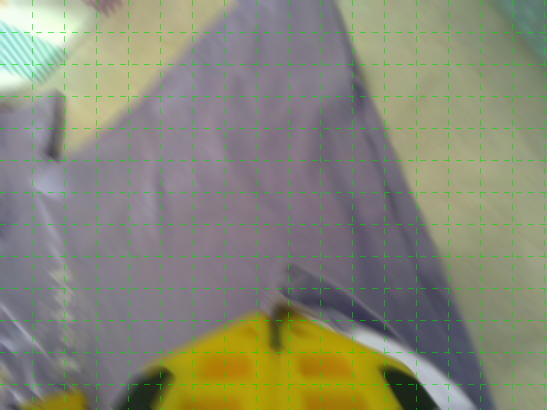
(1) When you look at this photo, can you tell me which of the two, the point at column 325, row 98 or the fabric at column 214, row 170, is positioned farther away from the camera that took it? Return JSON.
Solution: {"answer": "fabric at column 214, row 170"}
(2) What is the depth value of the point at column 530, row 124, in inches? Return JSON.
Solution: {"answer_in": 7}
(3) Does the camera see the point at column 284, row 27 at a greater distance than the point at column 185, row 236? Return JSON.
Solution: {"answer": false}
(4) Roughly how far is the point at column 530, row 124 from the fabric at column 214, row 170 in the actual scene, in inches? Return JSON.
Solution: {"answer_in": 9}
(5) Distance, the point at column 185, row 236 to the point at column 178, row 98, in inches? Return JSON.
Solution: {"answer_in": 5}
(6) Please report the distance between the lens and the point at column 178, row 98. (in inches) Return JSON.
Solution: {"answer_in": 13}
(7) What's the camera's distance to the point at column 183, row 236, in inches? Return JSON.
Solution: {"answer_in": 12}
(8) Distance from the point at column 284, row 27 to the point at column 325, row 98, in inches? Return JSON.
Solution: {"answer_in": 3}
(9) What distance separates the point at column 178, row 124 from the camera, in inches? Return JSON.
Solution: {"answer_in": 13}
